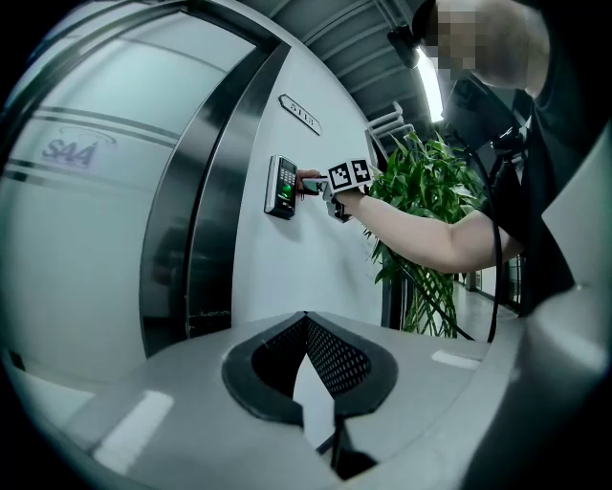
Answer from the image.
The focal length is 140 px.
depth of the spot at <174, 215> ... 22.2 cm
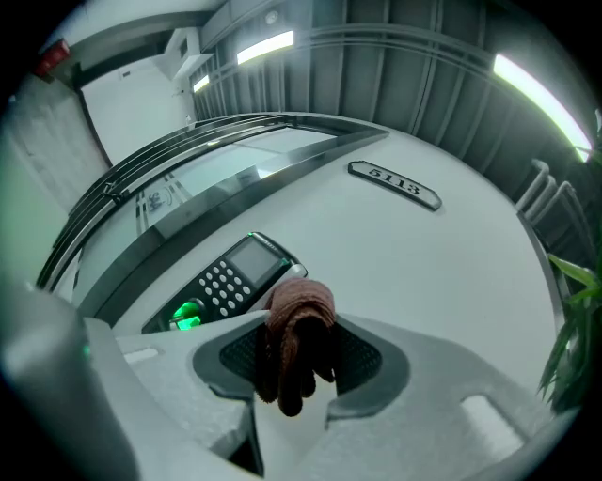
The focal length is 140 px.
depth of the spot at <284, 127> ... 103.8 cm
